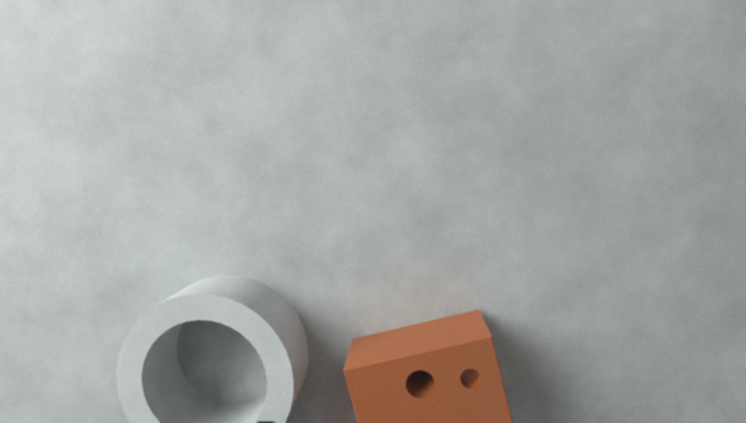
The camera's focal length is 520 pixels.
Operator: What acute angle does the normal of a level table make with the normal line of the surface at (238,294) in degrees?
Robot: about 90°
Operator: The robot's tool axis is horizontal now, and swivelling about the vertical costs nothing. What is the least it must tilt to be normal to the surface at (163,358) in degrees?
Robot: about 0°
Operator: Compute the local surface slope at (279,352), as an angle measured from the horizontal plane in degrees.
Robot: about 0°
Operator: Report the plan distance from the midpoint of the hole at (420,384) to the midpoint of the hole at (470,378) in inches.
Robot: about 1.1 inches
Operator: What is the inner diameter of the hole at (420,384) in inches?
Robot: about 0.7 inches
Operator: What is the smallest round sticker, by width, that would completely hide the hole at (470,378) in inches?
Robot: about 0.5 inches
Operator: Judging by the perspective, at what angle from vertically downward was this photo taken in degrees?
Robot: about 7°
